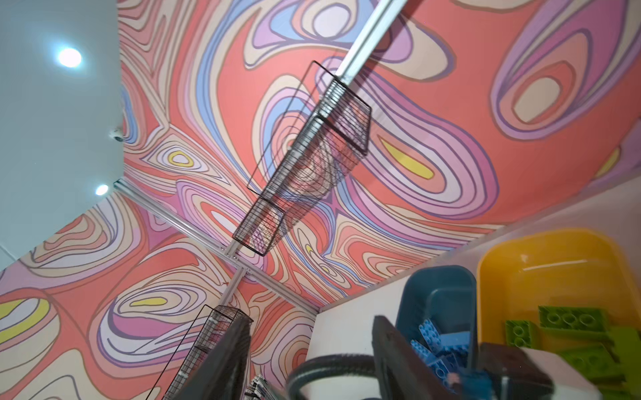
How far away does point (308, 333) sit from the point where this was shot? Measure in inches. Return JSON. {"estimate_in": 38.0}
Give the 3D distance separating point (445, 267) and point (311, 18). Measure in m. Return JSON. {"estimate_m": 0.517}
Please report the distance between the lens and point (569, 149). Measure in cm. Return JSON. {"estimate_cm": 37.9}
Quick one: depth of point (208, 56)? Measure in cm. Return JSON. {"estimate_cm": 50.5}
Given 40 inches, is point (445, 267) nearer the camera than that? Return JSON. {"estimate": true}
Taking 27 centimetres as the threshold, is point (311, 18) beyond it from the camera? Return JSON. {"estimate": true}
